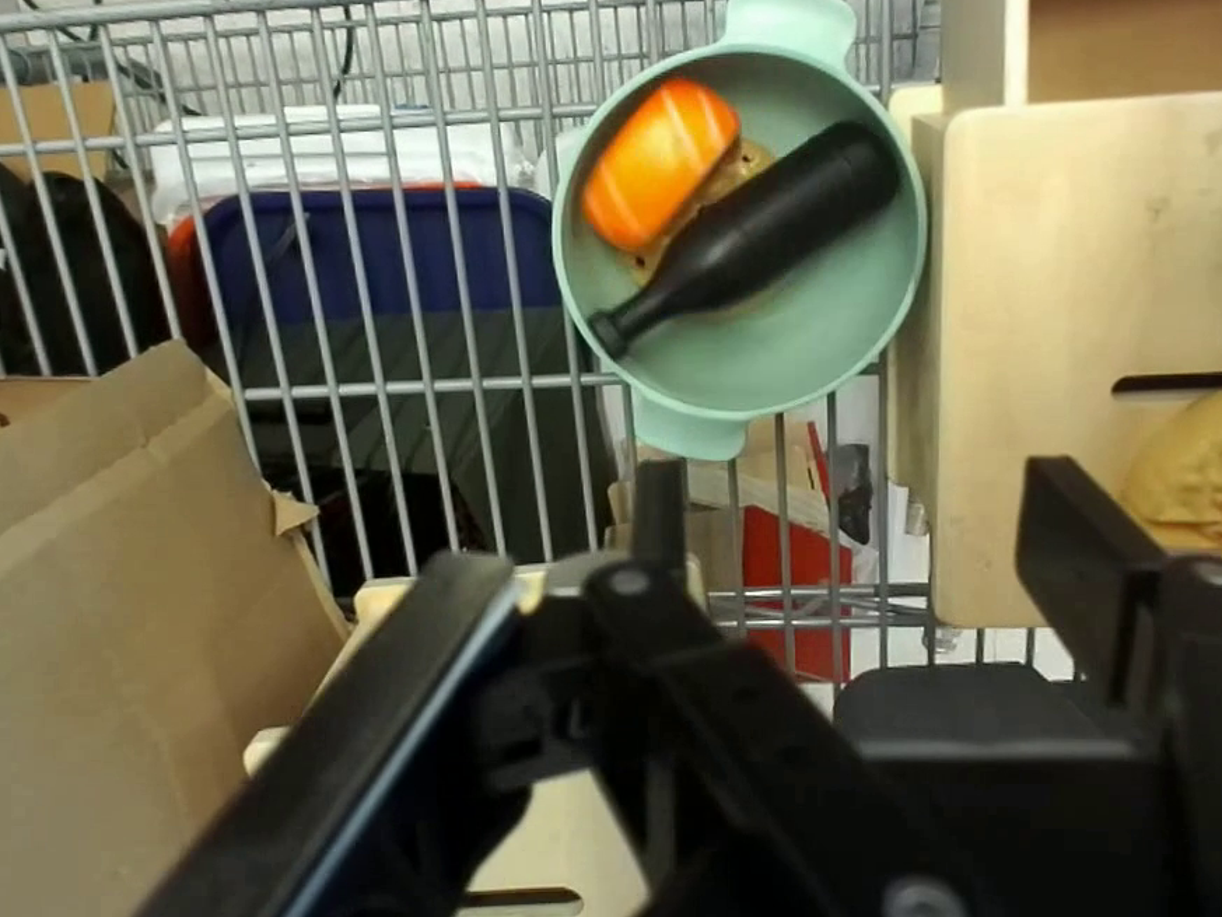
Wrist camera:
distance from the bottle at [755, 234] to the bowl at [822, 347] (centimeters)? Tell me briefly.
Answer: The distance of the bottle at [755, 234] from the bowl at [822, 347] is about 5.2 centimeters.
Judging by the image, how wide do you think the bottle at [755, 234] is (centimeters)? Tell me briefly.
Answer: A grasp on the bottle at [755, 234] requires a jaw opening of about 3.2 centimeters.
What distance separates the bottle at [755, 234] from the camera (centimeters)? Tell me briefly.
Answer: Looking through the camera, the bottle at [755, 234] is about 32.6 centimeters away.
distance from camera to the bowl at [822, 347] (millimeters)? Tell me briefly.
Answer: From where the picture was taken, the bowl at [822, 347] is about 356 millimeters away.
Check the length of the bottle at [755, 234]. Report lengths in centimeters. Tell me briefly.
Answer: Based on the photo, the length of the bottle at [755, 234] is estimated at 11.1 centimeters.
